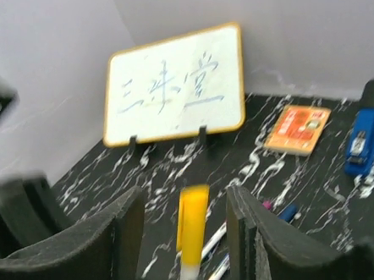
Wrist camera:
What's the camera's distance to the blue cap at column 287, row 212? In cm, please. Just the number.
42.1
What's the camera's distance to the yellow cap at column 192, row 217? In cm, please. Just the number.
16.7
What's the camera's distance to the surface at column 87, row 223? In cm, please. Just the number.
9.7
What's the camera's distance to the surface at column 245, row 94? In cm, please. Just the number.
69.4
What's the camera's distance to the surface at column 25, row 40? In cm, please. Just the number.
66.1
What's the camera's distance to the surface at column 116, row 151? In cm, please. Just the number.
71.4
